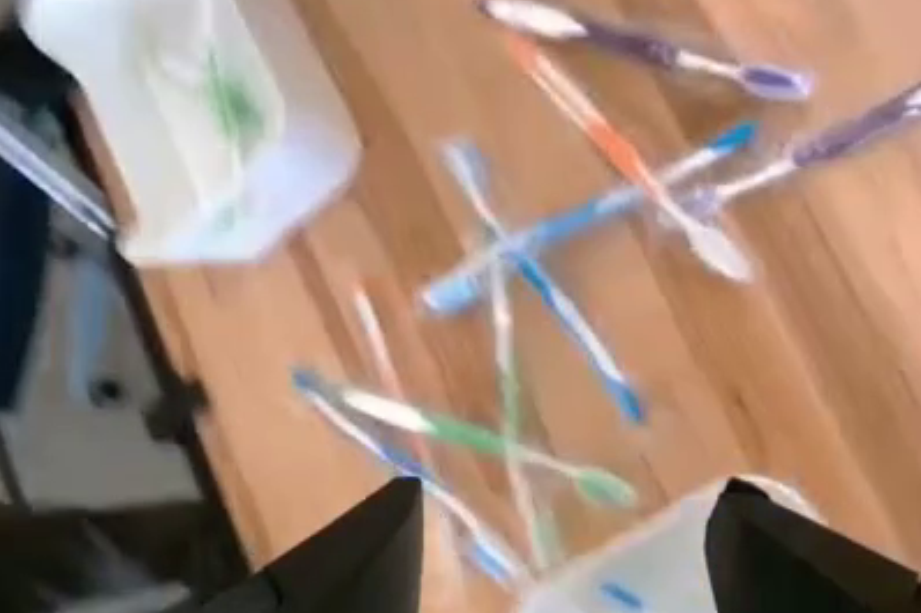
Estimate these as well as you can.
How far forward along the gripper's axis does the toothbrush at (538, 19) sit relative to the gripper's fingertips? I need it in cm.
34.0 centimeters

